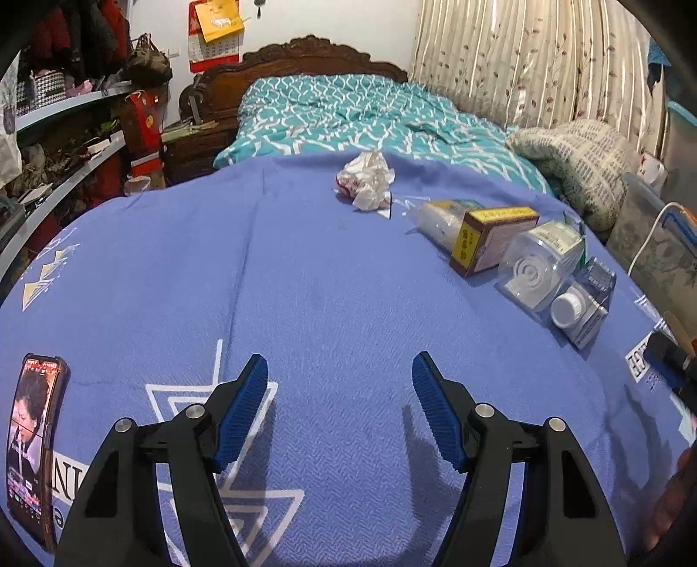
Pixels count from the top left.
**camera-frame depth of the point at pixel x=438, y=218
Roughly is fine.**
10 in.

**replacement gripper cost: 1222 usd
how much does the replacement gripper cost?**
1222 usd

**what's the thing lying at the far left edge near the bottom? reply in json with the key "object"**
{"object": "smartphone"}

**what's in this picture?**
a black gripper with blue fingertips reaches over a bed with a blue-purple printed cloth, with a few containers and a crumpled wrapper on it and a cluttered bedroom behind.

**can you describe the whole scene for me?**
it's a bedroom seen from a gripper's camera, looking across a surface covered in blue-purple cloth with white triangle prints. some small packages and containers sit toward the right, and a phone with its screen on lies at the left. behind are a carved wooden headboard, teal and white patterned bedding, pale curtains and cluttered shelves.

